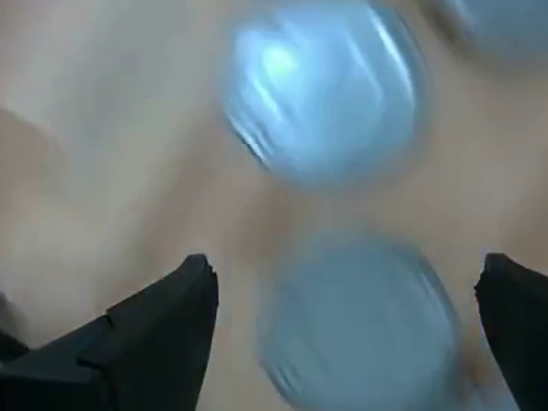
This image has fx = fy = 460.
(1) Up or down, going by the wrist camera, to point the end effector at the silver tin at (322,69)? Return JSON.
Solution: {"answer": "up"}
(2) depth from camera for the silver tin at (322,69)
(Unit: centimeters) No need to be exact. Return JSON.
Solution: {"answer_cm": 23}
